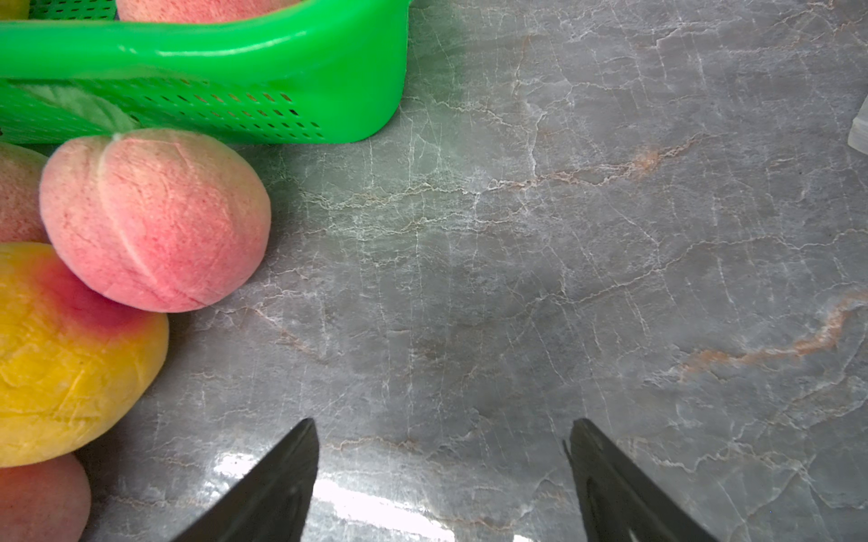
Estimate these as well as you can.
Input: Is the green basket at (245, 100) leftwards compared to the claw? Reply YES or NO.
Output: YES
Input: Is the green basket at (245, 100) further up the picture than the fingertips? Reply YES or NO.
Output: YES.
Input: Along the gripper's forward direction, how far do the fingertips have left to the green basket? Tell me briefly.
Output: 84 millimetres.
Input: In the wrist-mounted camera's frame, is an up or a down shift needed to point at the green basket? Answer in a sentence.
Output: The answer is up.
